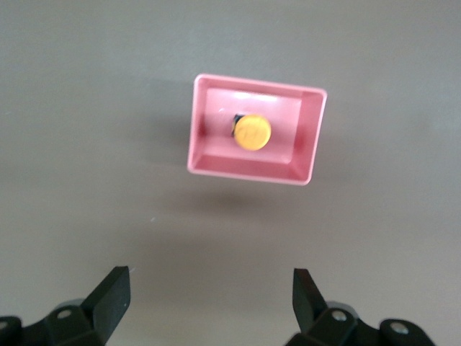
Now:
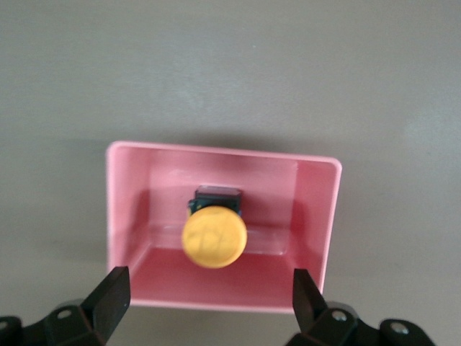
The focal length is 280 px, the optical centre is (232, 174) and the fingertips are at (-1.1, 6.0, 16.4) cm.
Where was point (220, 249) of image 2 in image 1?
[255, 138]
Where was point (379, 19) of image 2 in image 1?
[361, 6]
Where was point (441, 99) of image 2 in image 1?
[398, 63]
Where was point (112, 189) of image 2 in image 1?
[194, 104]
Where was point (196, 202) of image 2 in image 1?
[238, 117]
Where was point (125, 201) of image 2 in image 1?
[198, 114]
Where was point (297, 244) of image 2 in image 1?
[297, 154]
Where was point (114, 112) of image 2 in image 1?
[185, 62]
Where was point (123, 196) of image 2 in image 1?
[198, 111]
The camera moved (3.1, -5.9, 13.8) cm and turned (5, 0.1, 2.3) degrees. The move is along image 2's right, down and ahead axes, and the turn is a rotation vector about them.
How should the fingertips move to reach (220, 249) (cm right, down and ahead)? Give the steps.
In image 1: (255, 138)
Lens distortion: small
Corrected for the turn = (255, 138) rotated by (-5, -0.1, -2.3) degrees = (253, 162)
Disparity in y = 162 - 249 = -87 px
Pixels from centre = 162 - 174 = -12 px
Depth = (focal length * move down - pixels from centre * move ahead) / disparity = (280 * (-5.9) - (-12) * 13.8) / (-87) = (-1652 - (-165.6)) / (-87) = -1486.4 / (-87) = 17.1 cm
Right of the camera = (x - centre x) * depth / focal length = (220 - 232) * 17.1 / 280 = -0.7 cm
Down from the camera = (y - centre y) * depth / focal length = (249 - 174) * 17.1 / 280 = 4.6 cm
Offset = (right, down, depth) - fingertips = (-0.7, 4.6, 17.1) - (-1.1, 6.0, 16.4) = (0.4, -1.4, 0.7) cm
Between the fingers? maybe
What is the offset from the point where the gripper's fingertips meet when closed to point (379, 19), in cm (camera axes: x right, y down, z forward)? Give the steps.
In image 1: (361, 6)
Lens distortion: small
Corrected for the turn = (361, 6) rotated by (-5, -0.1, -2.3) degrees = (348, 33)
Disparity in x = 348 - 379 = -31 px
Pixels from centre = 348 - 232 = 116 px
Depth = (focal length * move right - pixels from centre * move ahead) / disparity = (280 * 3.1 - 116 * 13.8) / (-31) = (868 - 1600.8) / (-31) = -732.8 / (-31) = 23.6 cm
Right of the camera: about 12.6 cm
Down from the camera: about -13.3 cm
Offset = (right, down, depth) - fingertips = (12.6, -13.3, 23.6) - (-1.1, 6.0, 16.4) = (13.7, -19.3, 7.2) cm
Between the fingers? no
